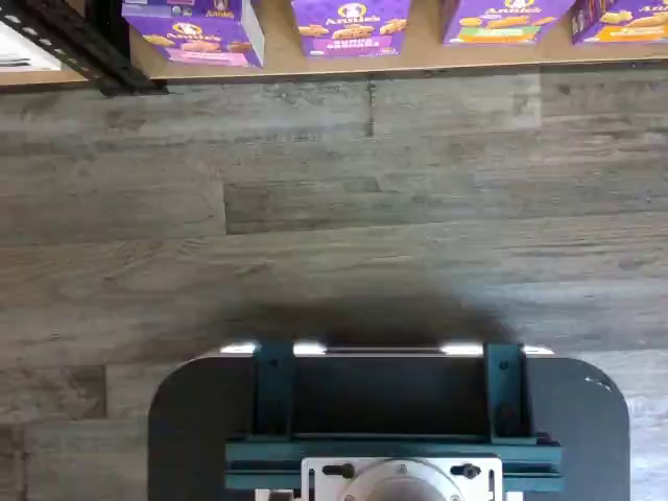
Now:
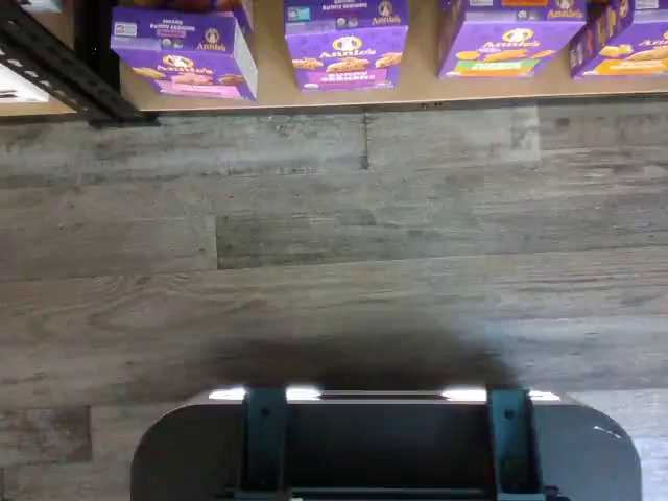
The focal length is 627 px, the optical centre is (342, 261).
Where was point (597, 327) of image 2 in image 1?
[595, 290]
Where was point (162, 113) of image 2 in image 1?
[171, 81]
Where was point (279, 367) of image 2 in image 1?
[286, 329]
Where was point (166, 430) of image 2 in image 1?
[180, 381]
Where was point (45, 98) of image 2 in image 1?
[58, 66]
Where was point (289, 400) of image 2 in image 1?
[296, 354]
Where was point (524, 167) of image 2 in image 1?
[526, 134]
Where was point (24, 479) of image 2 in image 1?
[43, 435]
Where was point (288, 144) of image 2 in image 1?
[294, 112]
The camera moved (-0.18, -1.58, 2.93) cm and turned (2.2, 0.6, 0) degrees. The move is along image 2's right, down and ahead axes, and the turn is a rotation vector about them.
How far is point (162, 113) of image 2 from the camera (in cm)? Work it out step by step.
Same point in image 1: (171, 81)
Lens distortion: small
With the camera's turn undone = (171, 81) rotated by (-2.2, -0.6, 0) degrees = (166, 106)
Parallax in y = 106 - 113 = -7 px, too small to triangulate
Depth by eye ≈ 98.0 cm
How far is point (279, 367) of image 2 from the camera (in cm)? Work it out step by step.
Same point in image 1: (286, 329)
Lens distortion: small
With the camera's turn undone = (286, 329) rotated by (-2.2, -0.6, 0) degrees = (279, 354)
Parallax in y = 354 - 367 = -13 px
Pixels from centre = 354 - 261 = 93 px
Depth = (focal length × move down - pixels from centre × move ahead) / parallax = (627 × (-1.58) - 93 × 2.93) / (-13) = (-990.66 - 272.49) / (-13) = -1263.15 / (-13) = 97.2 cm
